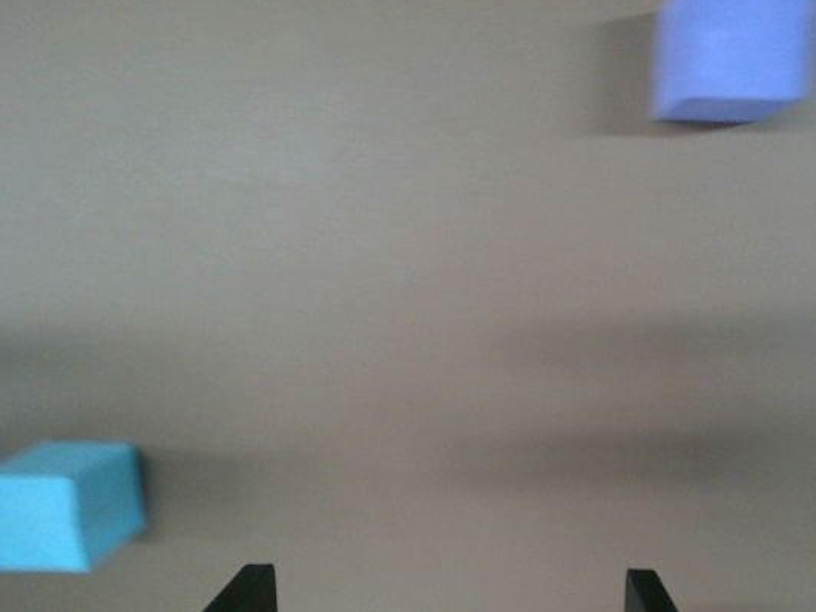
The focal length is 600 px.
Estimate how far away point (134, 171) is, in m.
0.36
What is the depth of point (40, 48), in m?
0.35
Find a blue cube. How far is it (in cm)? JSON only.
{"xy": [69, 505], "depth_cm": 35.0}
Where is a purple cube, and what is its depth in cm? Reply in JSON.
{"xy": [735, 57], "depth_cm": 29.1}
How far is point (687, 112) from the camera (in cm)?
32.9
